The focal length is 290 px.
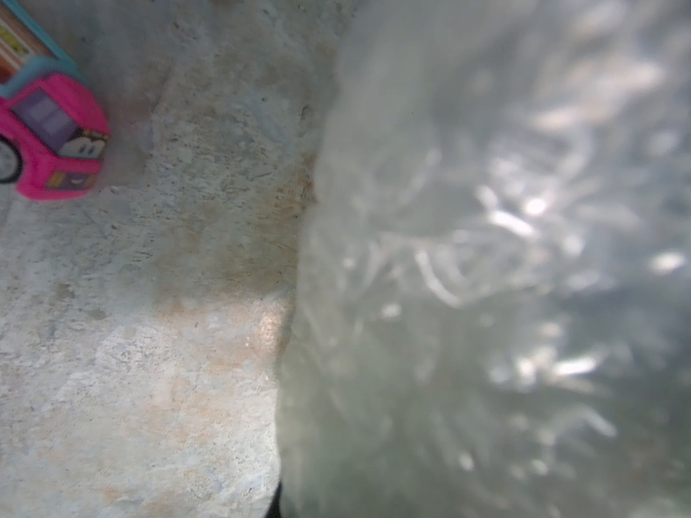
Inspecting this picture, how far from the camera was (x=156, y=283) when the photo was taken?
4.50 inches

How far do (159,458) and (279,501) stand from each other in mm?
118

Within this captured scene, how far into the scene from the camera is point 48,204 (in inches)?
3.82

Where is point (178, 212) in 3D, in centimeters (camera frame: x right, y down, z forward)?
(-6.5, -1.7, 10.9)

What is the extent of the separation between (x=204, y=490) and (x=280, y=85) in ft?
0.618

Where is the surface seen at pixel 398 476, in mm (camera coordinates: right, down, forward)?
(13, 50, 71)

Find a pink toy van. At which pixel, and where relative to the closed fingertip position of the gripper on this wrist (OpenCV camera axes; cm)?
[27, 126], offset (-7.6, -8.2, -2.5)

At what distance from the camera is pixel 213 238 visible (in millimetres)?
115

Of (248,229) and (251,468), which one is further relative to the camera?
(251,468)

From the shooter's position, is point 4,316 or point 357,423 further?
point 4,316

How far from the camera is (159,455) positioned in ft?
0.453

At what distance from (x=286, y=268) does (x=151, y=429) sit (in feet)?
0.321

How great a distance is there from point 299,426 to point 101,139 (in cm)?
10.4

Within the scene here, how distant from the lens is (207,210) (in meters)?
0.112

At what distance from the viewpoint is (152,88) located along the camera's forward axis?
0.096 m

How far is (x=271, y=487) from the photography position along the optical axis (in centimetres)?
16.1

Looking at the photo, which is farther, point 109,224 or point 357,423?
point 109,224

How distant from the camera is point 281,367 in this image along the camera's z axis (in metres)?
0.138
